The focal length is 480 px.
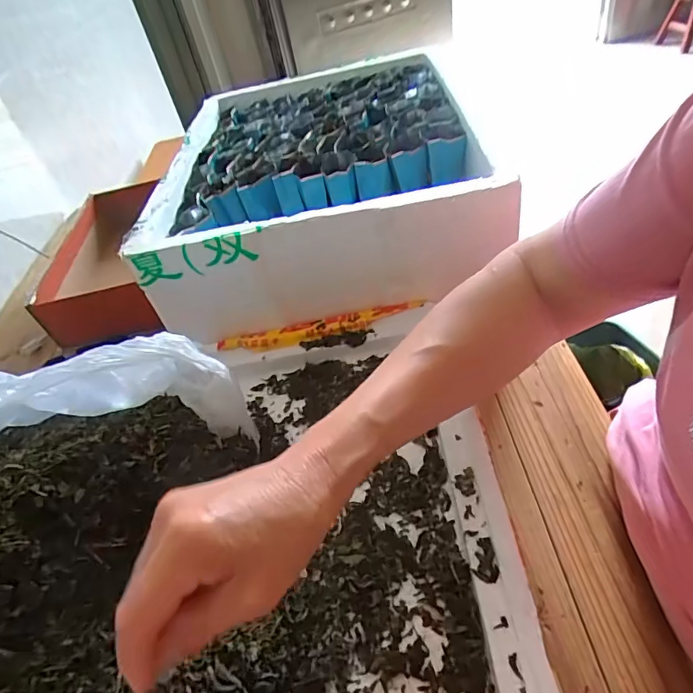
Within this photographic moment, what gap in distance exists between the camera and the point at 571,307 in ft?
1.04

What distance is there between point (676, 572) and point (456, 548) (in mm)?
129

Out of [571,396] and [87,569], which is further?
[571,396]

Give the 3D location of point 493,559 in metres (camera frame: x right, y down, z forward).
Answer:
(0.095, 0.137, 0.311)

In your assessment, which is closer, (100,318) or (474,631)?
(474,631)

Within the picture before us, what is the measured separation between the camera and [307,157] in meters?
0.56

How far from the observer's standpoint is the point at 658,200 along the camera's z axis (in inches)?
9.67

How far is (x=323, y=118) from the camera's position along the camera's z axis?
659mm

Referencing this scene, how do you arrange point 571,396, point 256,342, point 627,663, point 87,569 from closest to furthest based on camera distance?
point 627,663, point 87,569, point 571,396, point 256,342

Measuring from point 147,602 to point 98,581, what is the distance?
187 millimetres

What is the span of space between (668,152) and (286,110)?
58.4 centimetres

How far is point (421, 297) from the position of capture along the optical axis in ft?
1.57

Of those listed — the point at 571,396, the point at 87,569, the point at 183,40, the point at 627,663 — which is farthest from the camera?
the point at 183,40

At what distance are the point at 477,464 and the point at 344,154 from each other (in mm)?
375

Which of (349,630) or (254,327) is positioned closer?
(349,630)

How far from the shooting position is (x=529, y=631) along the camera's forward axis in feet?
0.91

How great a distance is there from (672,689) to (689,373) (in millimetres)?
194

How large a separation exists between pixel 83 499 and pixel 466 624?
0.916 feet

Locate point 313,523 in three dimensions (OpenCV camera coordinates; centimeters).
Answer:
(-1.6, 8.6, 23.4)

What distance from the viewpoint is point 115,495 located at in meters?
0.36

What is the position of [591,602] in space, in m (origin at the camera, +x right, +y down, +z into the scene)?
(0.163, 0.170, 0.321)

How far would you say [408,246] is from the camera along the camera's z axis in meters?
0.44

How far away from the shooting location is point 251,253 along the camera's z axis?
0.44 metres
